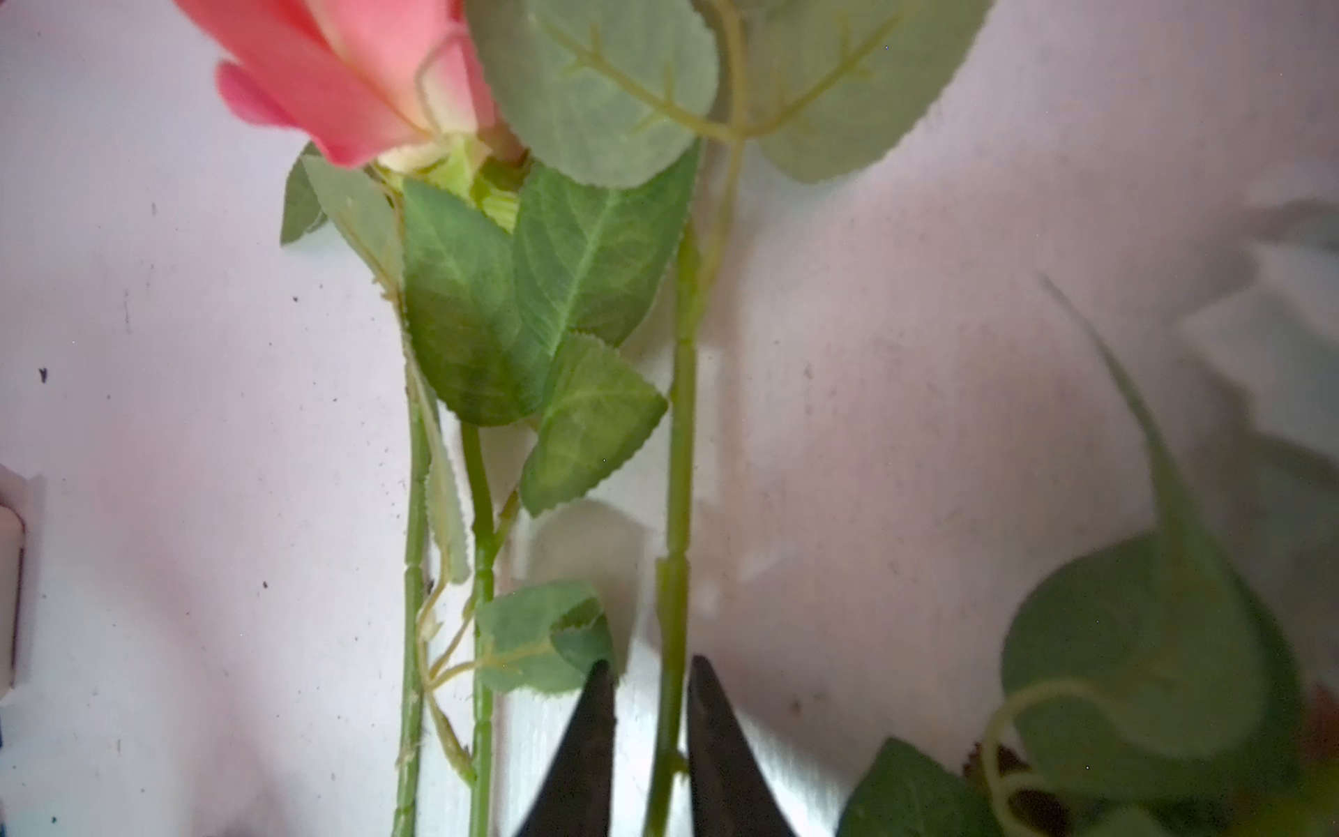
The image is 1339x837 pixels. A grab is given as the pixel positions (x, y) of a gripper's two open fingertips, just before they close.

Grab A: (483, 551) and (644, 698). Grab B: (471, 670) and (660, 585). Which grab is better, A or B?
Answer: B

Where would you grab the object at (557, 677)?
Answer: [[469, 656], [658, 601]]

